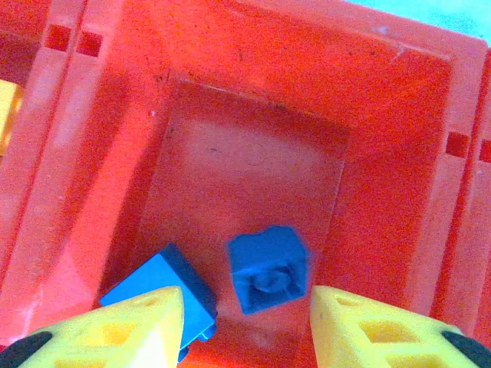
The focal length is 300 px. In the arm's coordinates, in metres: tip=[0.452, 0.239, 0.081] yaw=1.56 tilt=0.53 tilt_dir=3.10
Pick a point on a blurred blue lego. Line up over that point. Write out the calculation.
Blurred blue lego: at (268, 268)
Spot straight below the gripper: (245, 273)
Offset right in the picture ≈ 0.011 m
Offset up in the picture ≈ 0.002 m
Picture right, in the arm's axes = (cos(yaw), sin(yaw)) = (cos(1.56), sin(1.56)) = (0.011, 1.000)
Picture up, in the arm's axes = (-sin(yaw), cos(yaw)) = (-1.000, 0.011)
Move = offset right × picture right + offset up × picture up = 0.011 × (0.011, 1.000) + 0.002 × (-1.000, 0.011) = (-0.002, 0.011) m
Target = tip + move = (0.452, 0.239) + (-0.002, 0.011) = (0.450, 0.250) m
Distance to move = √((-0.002)² + 0.011²) = 0.011 m
Lined up before moving (within 0.02 m)? 0.011 < 0.02, so yes
